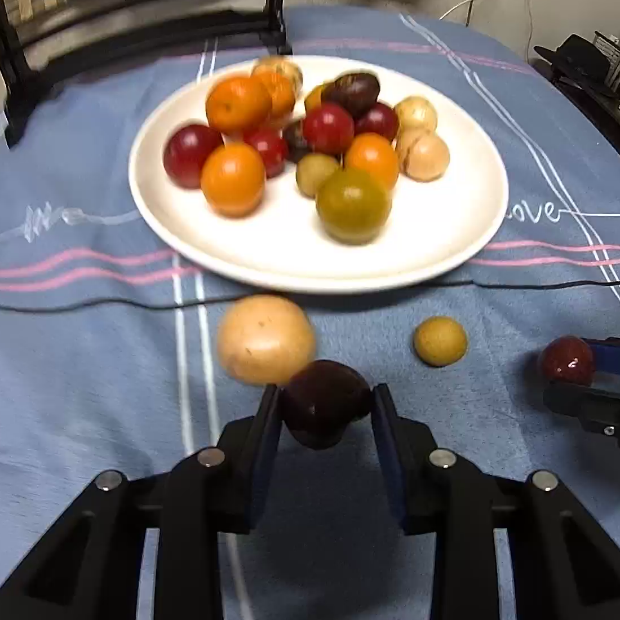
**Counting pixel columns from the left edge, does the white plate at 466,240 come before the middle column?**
no

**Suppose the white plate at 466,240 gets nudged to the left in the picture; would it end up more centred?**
yes

